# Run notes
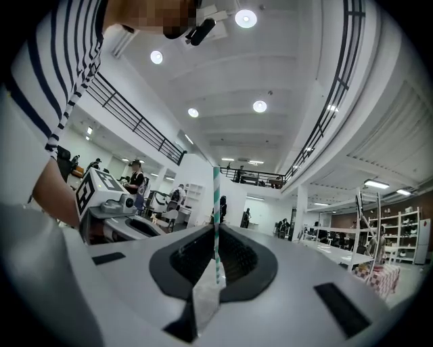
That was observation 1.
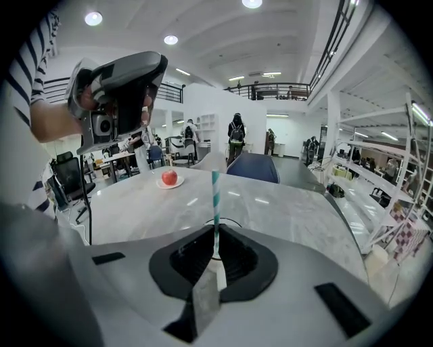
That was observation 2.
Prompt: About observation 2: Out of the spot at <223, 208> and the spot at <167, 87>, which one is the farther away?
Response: The spot at <167, 87>, by depth.

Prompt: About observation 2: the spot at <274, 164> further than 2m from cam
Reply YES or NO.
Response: NO

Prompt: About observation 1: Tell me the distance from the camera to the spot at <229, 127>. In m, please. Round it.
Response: Around 6.1m.

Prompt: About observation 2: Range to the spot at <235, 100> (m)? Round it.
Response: The depth is 3.3m.

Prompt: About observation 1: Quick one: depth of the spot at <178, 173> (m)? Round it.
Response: 5.4m.

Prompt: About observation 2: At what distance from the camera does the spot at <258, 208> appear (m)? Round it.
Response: Roughly 0.3m from the viewpoint.

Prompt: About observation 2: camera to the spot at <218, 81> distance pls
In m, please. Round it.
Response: Close to 5.3m.

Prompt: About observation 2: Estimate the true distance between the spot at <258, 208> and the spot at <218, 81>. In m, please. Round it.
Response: I get 7.9m.

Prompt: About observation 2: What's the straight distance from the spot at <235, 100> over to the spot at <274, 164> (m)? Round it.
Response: That's roughly 3.6m.

